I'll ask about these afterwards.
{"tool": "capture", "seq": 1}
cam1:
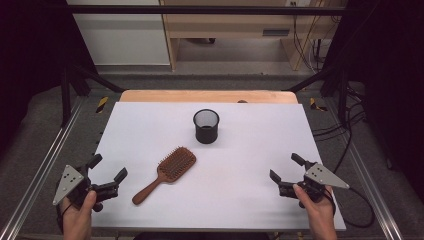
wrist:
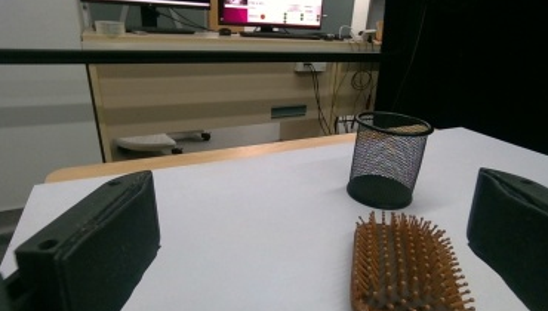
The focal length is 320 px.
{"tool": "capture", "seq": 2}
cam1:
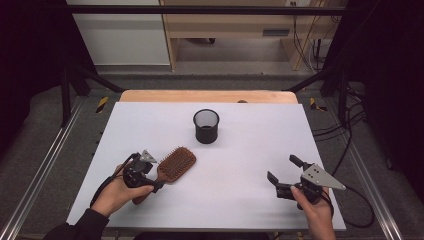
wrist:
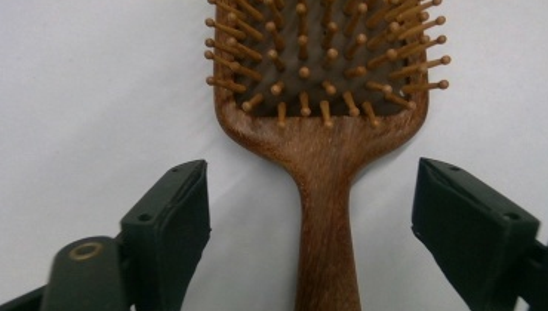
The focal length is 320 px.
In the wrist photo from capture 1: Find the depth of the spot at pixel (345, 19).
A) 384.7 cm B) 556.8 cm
A
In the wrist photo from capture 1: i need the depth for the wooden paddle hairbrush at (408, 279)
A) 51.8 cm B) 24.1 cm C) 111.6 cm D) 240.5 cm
B
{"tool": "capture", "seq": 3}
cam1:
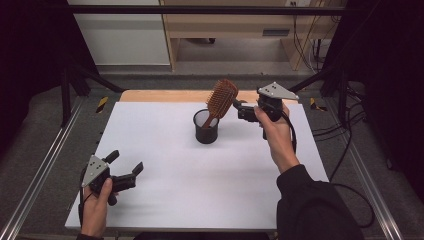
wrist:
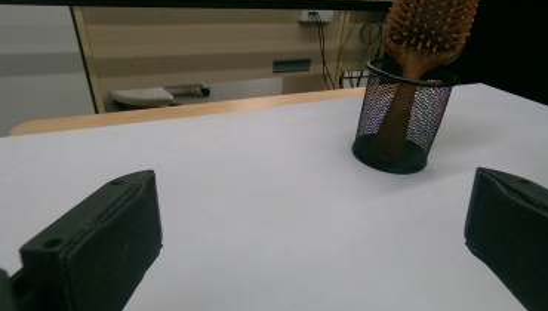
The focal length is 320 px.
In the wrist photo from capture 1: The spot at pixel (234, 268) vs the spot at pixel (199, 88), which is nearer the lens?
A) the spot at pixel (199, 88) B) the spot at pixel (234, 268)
B
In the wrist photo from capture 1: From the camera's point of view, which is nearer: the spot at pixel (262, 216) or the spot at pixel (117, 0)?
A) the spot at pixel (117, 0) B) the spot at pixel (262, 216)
B
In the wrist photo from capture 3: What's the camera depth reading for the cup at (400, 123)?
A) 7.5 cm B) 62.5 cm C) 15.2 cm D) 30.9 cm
D
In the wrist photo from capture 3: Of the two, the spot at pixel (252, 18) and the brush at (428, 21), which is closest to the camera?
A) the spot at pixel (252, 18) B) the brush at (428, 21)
B
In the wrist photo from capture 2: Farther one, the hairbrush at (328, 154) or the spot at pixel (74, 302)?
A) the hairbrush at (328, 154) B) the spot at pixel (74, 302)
A
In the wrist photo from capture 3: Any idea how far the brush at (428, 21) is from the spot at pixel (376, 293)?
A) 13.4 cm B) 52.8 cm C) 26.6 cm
C
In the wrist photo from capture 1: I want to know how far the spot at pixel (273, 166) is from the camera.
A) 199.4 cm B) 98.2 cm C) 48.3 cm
C
